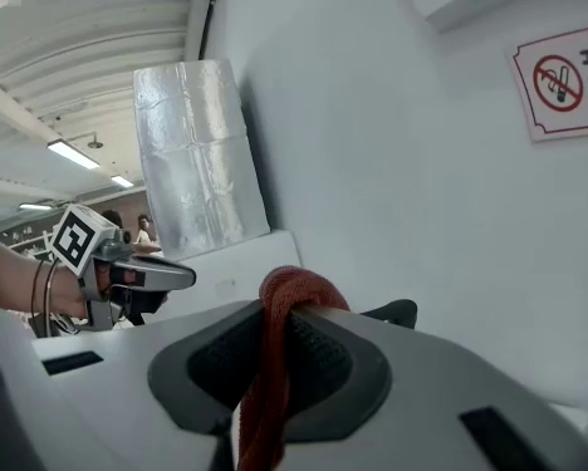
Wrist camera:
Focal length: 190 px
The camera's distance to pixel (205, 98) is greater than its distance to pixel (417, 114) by 26cm.
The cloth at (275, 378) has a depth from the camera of 10cm.
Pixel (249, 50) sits 51cm from the camera.
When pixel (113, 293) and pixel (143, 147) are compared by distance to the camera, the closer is pixel (113, 293).
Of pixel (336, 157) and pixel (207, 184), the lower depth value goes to pixel (336, 157).
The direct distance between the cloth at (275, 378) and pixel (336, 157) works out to 41cm.
